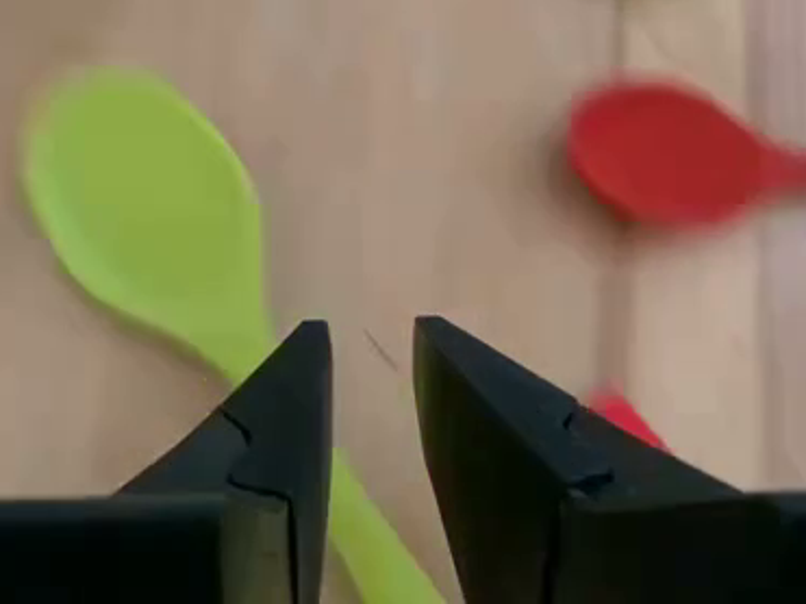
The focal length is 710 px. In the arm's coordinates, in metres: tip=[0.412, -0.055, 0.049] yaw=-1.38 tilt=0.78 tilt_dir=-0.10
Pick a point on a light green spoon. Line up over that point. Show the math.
Light green spoon: at (135, 181)
Spot straight below the gripper: (282, 391)
Gap right in the image ~ -0.036 m
Gap up in the image ~ 0.045 m
Image right, in the arm's axes = (cos(yaw), sin(yaw)) = (cos(-1.38), sin(-1.38)) = (0.190, -0.982)
Image up, in the arm's axes = (-sin(yaw), cos(yaw)) = (0.982, 0.190)
Move = gap right * image right + gap up * image up = -0.036 * (0.190, -0.982) + 0.045 * (0.982, 0.190) = (0.037, 0.044) m
Goal = tip + move = (0.412, -0.055) + (0.037, 0.044) = (0.449, -0.011) m
Distance to move = sqrt(0.037**2 + 0.044**2) = 0.057 m
Already lined up (within 0.02 m)? 0.057 >= 0.02, so no
